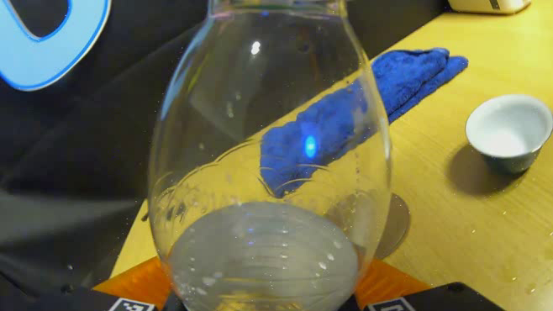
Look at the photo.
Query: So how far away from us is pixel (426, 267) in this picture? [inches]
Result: 7.5 inches.
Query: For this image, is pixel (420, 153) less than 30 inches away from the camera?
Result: Yes.
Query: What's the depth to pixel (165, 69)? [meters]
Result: 0.386 meters.
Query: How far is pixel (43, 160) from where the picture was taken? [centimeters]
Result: 40.3 centimeters.
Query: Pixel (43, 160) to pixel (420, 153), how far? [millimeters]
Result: 659 millimeters.
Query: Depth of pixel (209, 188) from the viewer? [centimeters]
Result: 6.4 centimeters.
